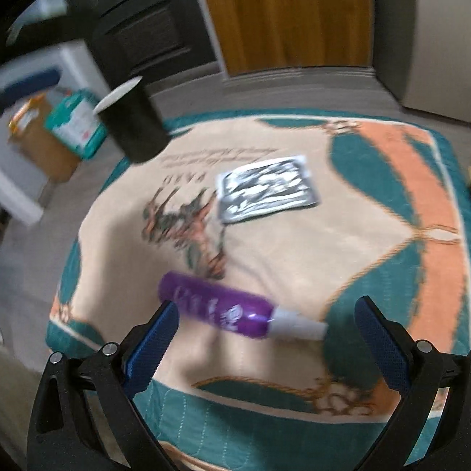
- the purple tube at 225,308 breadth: 2.9 cm
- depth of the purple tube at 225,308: 14.2 cm
